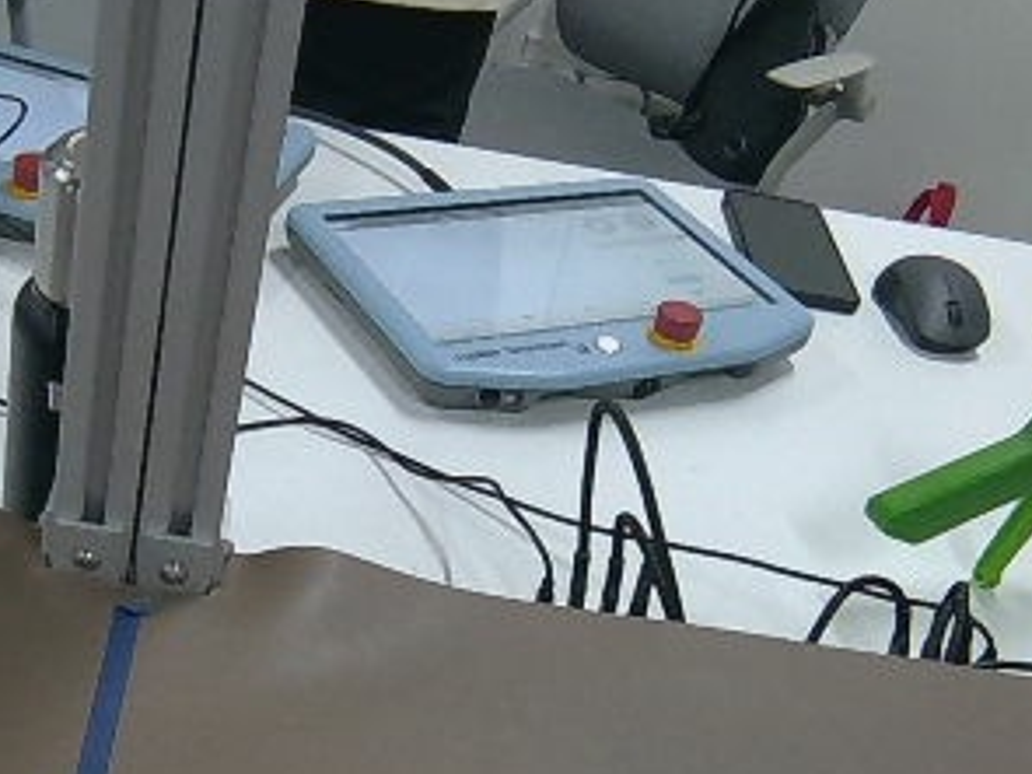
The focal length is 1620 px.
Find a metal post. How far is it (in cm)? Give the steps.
Position in the image: (159, 159)
Opposite edges: (88, 124), (275, 151)
Apparent size = √((275 - 88)² + (151 - 124)²) = 189 px
Real size ≈ 6.0 cm
Distance from the camera = focal length × real size / apparent size = 1620 × 6.0 / 189 = 51.4 cm
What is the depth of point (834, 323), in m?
1.143
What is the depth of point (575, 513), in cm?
90.1
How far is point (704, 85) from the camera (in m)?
2.217
